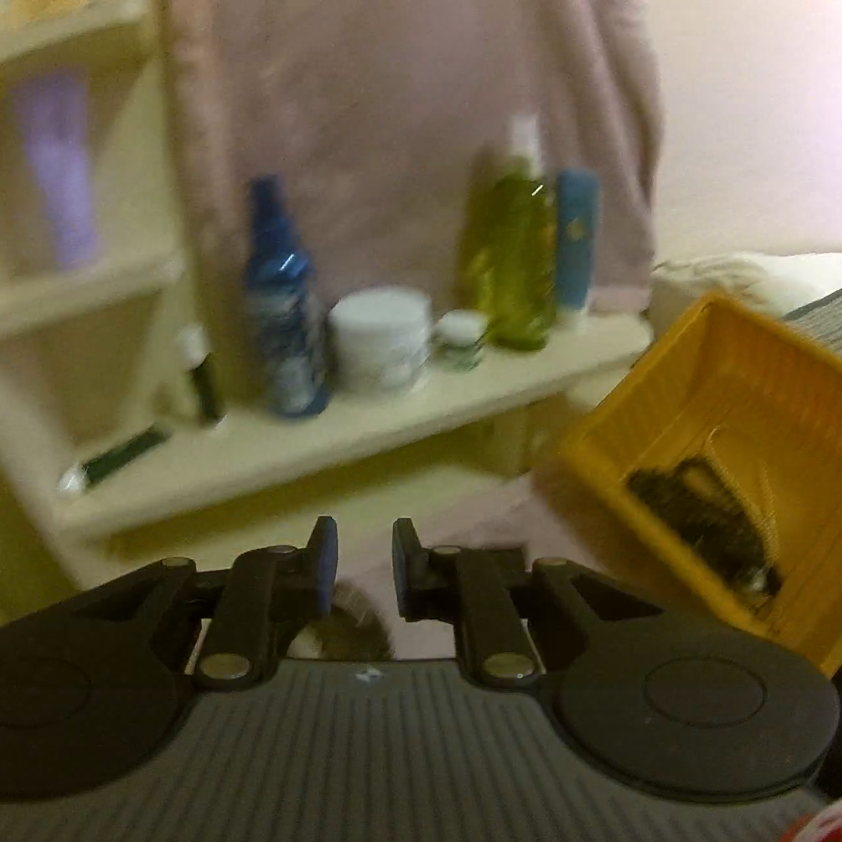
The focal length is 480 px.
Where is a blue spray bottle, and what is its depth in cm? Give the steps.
Pixel: (284, 314)
Edges: (246, 303), (310, 292)
Size in pixels = sqrt((310 - 246)**2 + (303 - 292)**2) = 65 px
Real size ~ 3.7 cm
Distance = focal length * real size / size in pixels = 480 * 3.7 / 65 = 27.3 cm
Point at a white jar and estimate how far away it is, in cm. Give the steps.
Pixel: (381, 326)
Edges: (333, 344), (430, 334)
Size in pixels = sqrt((430 - 333)**2 + (344 - 334)**2) = 98 px
Real size ~ 6.2 cm
Distance = focal length * real size / size in pixels = 480 * 6.2 / 98 = 30.4 cm
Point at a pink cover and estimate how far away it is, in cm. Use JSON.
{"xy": [374, 106], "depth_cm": 26.2}
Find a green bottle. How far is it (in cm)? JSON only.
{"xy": [508, 267], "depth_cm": 32.6}
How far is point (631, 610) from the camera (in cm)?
7.1
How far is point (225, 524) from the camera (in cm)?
37.1
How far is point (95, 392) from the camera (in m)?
0.298
